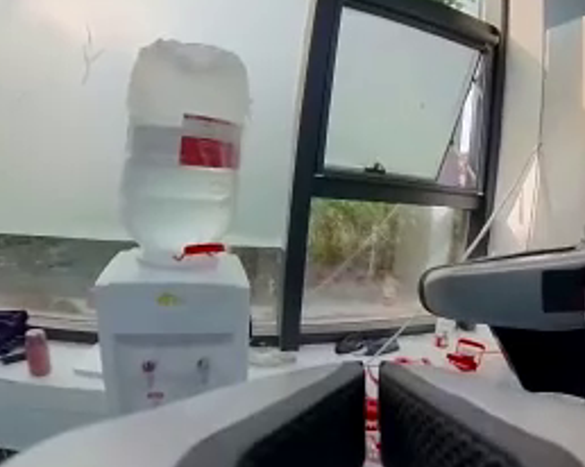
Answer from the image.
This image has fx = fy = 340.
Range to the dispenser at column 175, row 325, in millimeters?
690 mm
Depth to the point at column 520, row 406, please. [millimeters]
66 mm
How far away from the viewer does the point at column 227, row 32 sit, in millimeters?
1214 mm
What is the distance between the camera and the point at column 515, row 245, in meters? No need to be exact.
1.33 m
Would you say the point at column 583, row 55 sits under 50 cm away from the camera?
no
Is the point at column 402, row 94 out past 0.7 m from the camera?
yes
